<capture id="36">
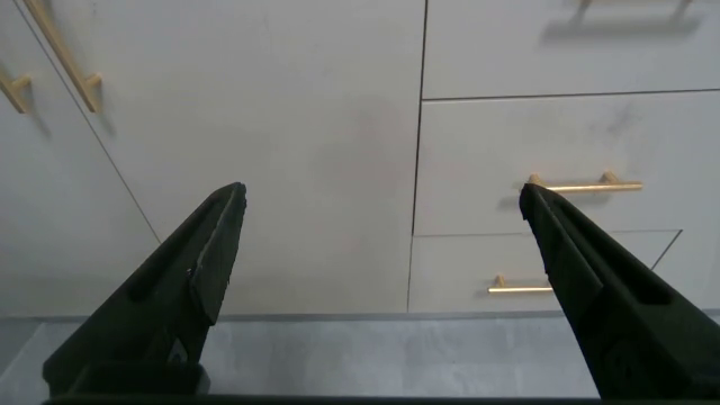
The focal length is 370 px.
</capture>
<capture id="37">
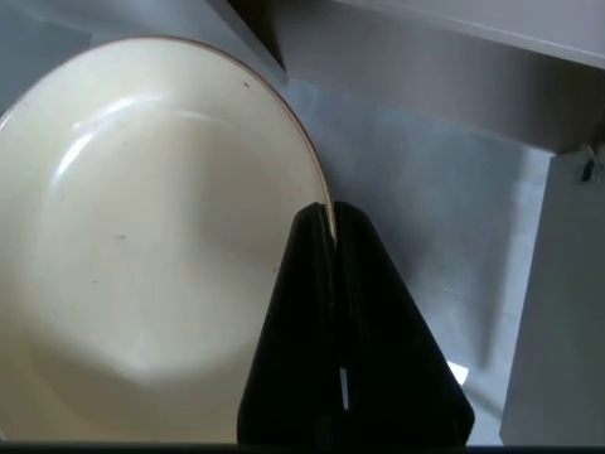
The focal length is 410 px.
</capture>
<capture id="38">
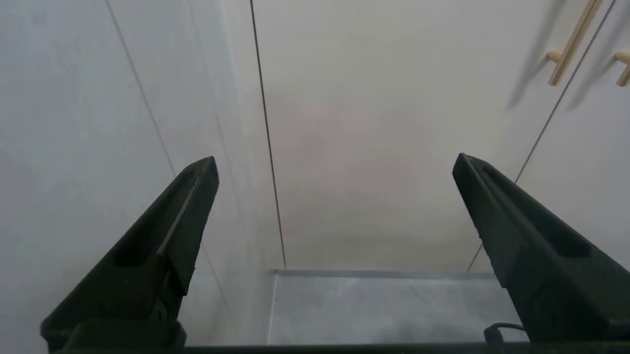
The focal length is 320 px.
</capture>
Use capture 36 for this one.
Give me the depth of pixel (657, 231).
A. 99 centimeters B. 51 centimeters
B
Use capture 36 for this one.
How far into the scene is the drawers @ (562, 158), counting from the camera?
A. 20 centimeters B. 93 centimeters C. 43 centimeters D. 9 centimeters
C
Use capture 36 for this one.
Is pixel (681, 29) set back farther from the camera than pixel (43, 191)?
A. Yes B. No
B
